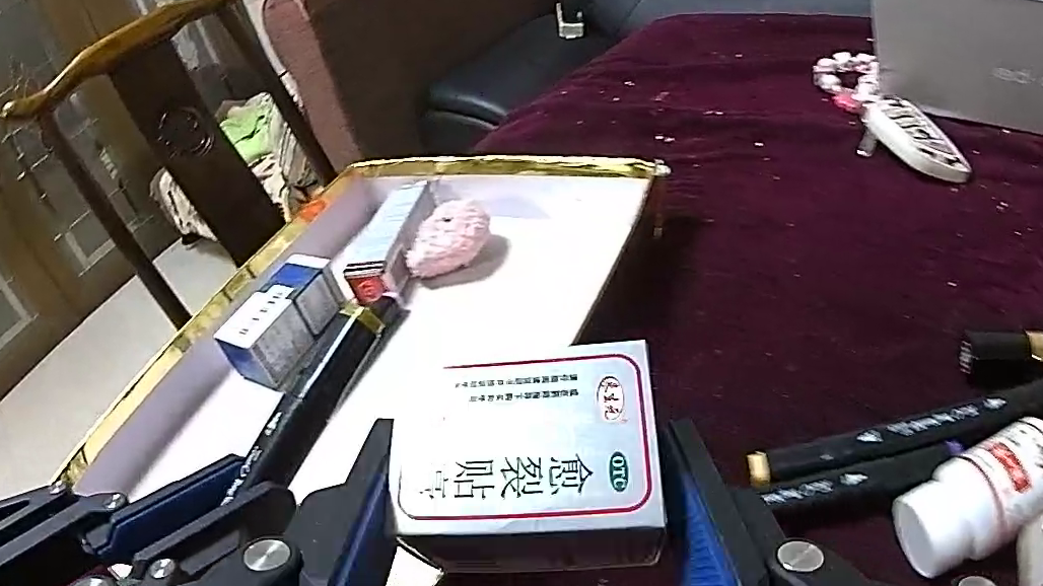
The span of the pink plush near 450,238 from edge to edge is 5.4 centimeters.
Measured from the camera, the grey box near 986,32 is 29.7 centimeters away.
